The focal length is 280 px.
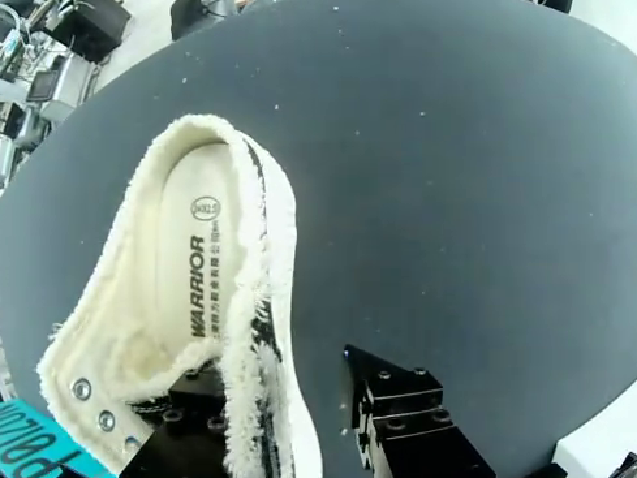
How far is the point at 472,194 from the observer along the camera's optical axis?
0.436 feet

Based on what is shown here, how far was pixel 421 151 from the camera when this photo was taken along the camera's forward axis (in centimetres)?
13.8

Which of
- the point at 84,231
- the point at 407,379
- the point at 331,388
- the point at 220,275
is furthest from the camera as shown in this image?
the point at 84,231

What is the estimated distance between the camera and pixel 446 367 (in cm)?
12.8

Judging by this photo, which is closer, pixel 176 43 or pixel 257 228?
pixel 257 228

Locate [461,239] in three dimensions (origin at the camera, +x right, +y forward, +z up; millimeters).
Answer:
(76, 132, 1)

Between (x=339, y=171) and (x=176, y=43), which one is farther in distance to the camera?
(x=176, y=43)

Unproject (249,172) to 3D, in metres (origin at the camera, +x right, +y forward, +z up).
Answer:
(-0.024, 0.094, 0.024)

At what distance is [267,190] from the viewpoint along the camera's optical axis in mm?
98

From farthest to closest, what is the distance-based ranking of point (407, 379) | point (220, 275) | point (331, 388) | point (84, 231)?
1. point (84, 231)
2. point (331, 388)
3. point (220, 275)
4. point (407, 379)

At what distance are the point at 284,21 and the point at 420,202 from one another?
165 millimetres

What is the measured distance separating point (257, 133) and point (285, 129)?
1.8 centimetres

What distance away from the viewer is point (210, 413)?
66 mm

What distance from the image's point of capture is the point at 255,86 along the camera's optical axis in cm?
15.5

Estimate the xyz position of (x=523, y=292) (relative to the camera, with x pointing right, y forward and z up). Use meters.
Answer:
(0.118, 0.124, -0.029)

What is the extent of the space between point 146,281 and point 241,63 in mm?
155

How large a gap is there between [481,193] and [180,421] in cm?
16.8

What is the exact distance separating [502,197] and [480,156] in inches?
1.02

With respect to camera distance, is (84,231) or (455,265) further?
(84,231)

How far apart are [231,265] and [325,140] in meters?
0.084

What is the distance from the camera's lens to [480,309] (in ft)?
0.419

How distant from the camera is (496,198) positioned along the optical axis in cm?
13.0

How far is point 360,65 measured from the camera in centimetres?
14.7
